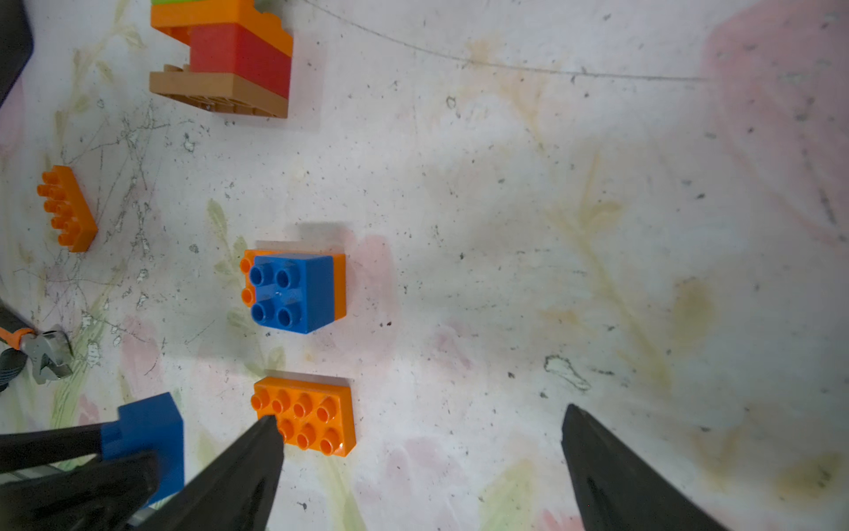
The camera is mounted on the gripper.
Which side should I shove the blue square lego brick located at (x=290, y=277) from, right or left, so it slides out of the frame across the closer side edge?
right
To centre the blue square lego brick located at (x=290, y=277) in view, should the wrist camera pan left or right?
left
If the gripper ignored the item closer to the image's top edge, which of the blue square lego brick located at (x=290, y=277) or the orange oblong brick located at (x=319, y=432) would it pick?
the orange oblong brick
